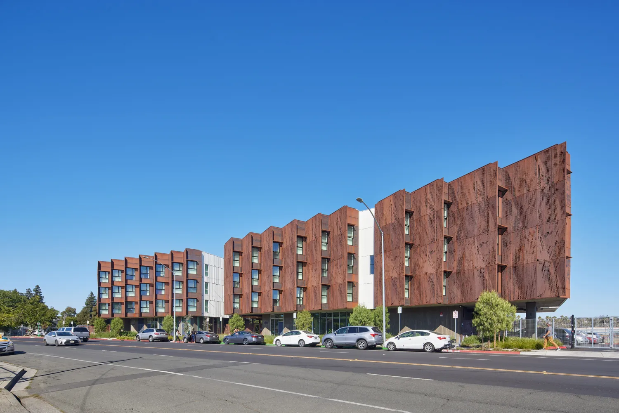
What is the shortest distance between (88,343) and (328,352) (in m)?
28.0

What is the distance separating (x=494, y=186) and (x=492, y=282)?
748 centimetres

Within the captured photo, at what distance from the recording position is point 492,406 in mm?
10305

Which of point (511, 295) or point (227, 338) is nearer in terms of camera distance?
point (511, 295)

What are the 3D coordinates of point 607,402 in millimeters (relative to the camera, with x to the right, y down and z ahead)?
(6256, 4128, 10328)

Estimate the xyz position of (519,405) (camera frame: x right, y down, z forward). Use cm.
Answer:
(438, 415, 1024)

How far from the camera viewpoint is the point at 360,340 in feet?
111

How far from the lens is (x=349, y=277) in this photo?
52.7m

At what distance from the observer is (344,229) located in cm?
5375

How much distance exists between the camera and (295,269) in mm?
59188

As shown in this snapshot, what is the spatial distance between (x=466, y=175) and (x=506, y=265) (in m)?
8.19

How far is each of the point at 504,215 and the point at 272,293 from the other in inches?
1314

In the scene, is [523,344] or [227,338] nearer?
[523,344]

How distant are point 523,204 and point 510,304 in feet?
26.9

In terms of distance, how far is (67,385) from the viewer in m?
15.6

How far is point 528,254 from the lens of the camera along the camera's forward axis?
36.4 m

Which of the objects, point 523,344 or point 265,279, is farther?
point 265,279

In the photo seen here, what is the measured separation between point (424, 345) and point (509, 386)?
1783 cm

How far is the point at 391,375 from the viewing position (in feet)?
51.3

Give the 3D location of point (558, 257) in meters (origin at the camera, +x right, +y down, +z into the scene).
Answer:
(17.21, 3.53, 33.91)

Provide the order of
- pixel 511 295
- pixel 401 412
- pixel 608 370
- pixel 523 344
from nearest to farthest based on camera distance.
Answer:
pixel 401 412, pixel 608 370, pixel 523 344, pixel 511 295

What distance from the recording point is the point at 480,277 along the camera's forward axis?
39.0 metres

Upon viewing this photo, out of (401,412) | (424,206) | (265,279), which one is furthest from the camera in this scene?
(265,279)
